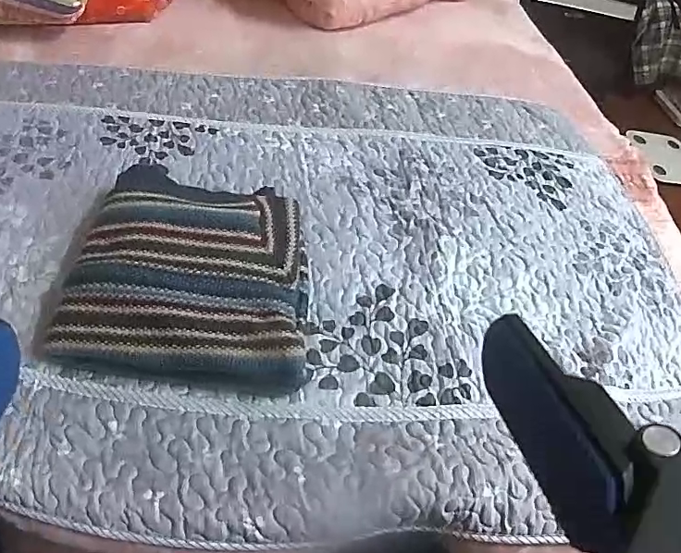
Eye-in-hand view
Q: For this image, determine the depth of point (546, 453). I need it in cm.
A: Approximately 9.5 centimetres.
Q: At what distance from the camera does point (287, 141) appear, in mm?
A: Approximately 834 millimetres.
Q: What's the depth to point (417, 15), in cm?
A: Approximately 125.3 centimetres.
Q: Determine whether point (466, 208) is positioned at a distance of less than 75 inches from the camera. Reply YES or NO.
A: YES.
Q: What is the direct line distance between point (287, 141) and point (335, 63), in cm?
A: Approximately 28.9 centimetres.
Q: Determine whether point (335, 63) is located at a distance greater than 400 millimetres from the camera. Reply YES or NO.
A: YES.
